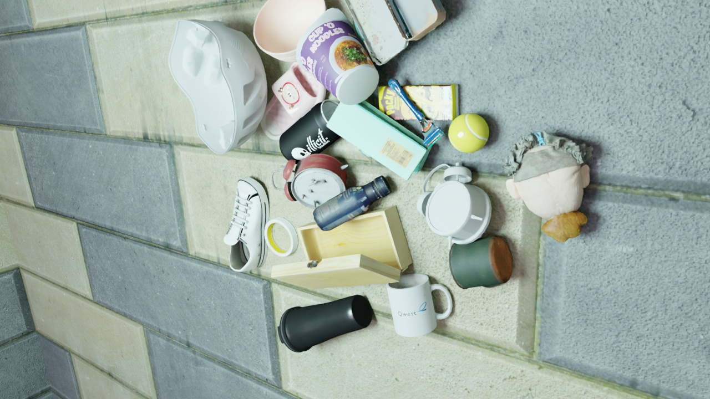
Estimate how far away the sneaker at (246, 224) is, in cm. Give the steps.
Edge pixels: (249, 177), (243, 272)
Real span across the view ≈ 23.1 cm
Apparent span = √((249 - 243)² + (272 - 177)²) = 95 px
Focal length ≈ 510 px
Depth = focal length · real span / apparent span = 510 · 23.1 / 95 = 124.0 cm
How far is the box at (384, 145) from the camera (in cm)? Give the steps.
Edge pixels: (335, 108), (422, 165)
Real span across the view ≈ 18.8 cm
Apparent span = √((422 - 335)² + (165 - 108)²) = 104 px
Depth = focal length · real span / apparent span = 510 · 18.8 / 104 = 92.2 cm
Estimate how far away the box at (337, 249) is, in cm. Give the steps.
Edge pixels: (270, 275), (408, 244)
Real span across the view ≈ 29.0 cm
Apparent span = √((408 - 270)² + (275 - 244)²) = 141 px
Depth = focal length · real span / apparent span = 510 · 29.0 / 141 = 104.9 cm
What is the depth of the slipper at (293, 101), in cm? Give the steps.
Edge pixels: (315, 78), (263, 131)
Real span across the view ≈ 15.5 cm
Apparent span = √((315 - 263)² + (131 - 78)²) = 74 px
Depth = focal length · real span / apparent span = 510 · 15.5 / 74 = 106.8 cm
